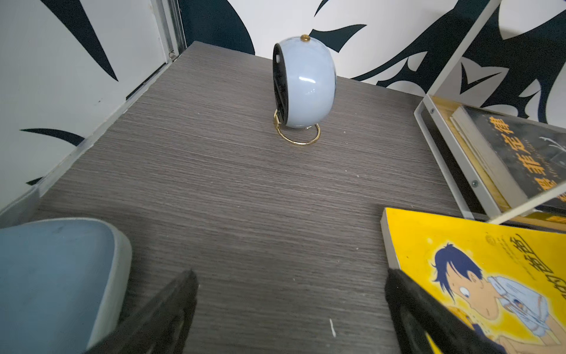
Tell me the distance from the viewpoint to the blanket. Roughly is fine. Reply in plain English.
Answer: The camera can't see the blanket from here.
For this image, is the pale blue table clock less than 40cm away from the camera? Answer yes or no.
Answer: yes
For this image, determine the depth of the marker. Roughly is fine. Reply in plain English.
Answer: I can't see the marker here.
